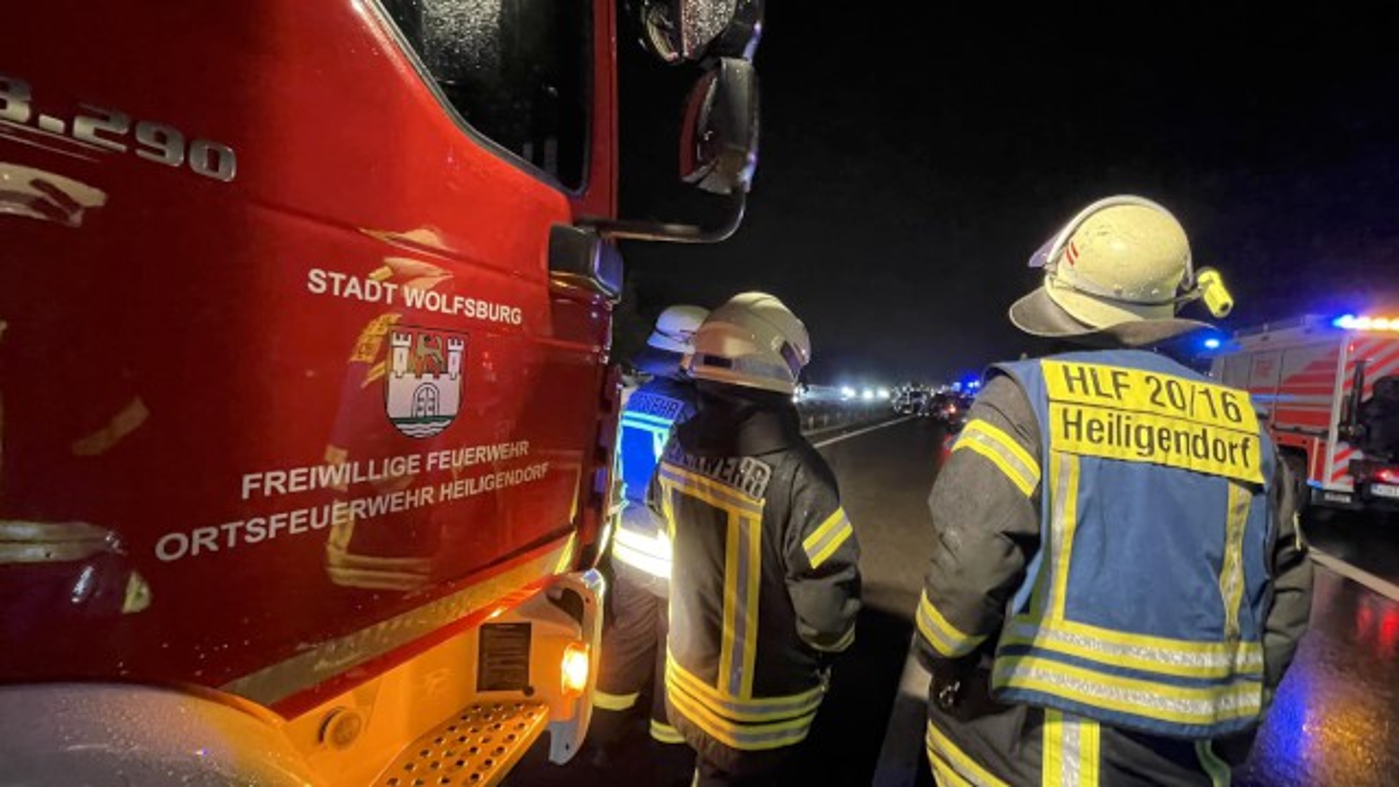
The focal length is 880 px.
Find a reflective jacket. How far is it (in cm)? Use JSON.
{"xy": [1142, 547], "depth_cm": 155.5}
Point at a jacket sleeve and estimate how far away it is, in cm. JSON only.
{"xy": [980, 525], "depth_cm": 159.3}
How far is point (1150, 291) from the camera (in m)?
1.71
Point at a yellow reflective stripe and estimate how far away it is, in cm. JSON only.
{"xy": [1131, 691], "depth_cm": 155.3}
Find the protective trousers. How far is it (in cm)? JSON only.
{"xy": [632, 659], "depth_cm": 302.6}
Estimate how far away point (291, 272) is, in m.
1.23
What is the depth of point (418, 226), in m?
1.45
